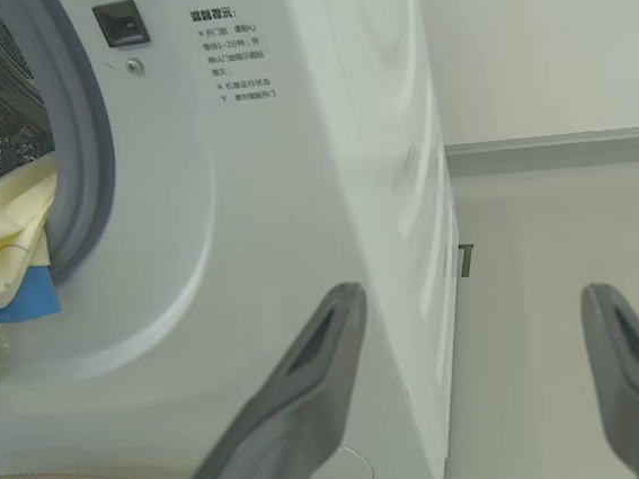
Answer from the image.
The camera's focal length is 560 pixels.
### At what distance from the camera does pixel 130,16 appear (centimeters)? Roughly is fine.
Roughly 31 cm

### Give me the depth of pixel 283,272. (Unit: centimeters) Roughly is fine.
Roughly 36 cm

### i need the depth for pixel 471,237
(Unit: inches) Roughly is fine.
Roughly 35 in

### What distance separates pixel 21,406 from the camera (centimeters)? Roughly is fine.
Roughly 49 cm

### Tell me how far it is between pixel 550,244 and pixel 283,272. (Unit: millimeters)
Roughly 587 mm

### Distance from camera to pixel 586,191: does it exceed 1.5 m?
Nope

